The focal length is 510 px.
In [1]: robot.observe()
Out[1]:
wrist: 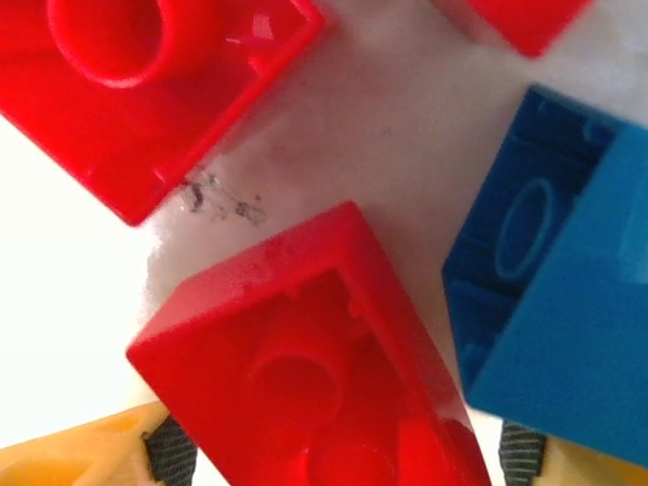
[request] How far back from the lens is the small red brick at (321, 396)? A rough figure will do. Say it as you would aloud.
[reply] six centimetres
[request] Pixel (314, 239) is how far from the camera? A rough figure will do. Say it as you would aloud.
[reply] seven centimetres
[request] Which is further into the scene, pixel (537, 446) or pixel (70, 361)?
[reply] pixel (70, 361)
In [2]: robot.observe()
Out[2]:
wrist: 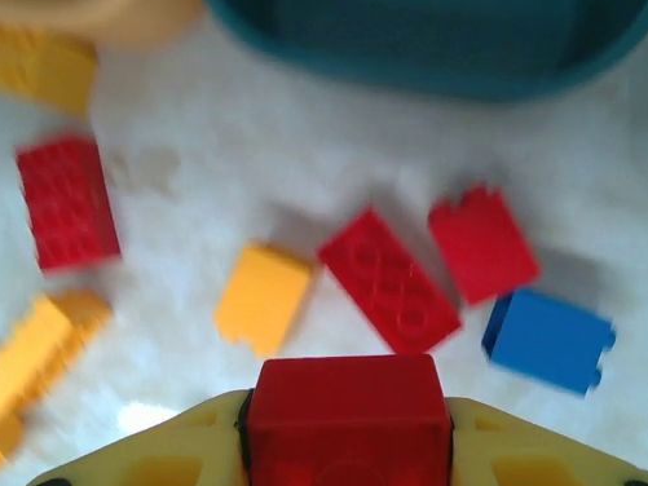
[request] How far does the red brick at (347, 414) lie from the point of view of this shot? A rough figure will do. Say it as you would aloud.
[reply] eight centimetres
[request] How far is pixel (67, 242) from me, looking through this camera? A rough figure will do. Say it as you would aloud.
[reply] twenty-five centimetres
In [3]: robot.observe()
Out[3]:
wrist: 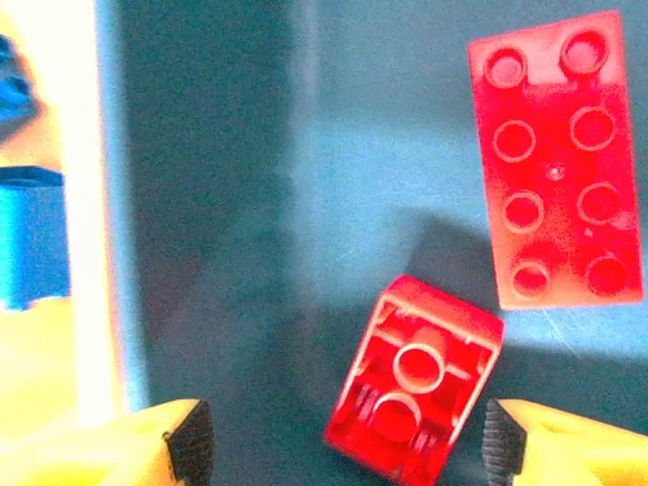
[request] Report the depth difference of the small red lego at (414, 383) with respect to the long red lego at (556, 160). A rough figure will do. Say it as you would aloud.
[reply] two centimetres
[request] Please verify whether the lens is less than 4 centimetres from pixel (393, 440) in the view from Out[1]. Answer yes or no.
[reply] no
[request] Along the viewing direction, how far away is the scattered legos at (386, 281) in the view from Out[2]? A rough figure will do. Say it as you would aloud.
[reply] twenty-two centimetres
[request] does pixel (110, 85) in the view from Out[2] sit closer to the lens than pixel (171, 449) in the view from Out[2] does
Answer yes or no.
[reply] no
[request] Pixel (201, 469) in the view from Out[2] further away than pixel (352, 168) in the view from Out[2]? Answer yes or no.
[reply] no
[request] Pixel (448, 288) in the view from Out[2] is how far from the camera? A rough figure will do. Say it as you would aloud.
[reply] twenty-three centimetres
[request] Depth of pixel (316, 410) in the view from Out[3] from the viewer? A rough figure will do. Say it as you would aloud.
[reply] sixteen centimetres
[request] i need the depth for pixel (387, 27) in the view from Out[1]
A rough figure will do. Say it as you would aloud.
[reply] seven centimetres
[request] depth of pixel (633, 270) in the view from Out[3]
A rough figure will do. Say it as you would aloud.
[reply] eleven centimetres
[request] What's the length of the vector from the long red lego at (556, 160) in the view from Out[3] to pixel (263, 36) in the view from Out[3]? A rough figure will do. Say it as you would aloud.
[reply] eight centimetres
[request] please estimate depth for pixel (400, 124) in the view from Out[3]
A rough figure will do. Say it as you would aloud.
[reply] fourteen centimetres
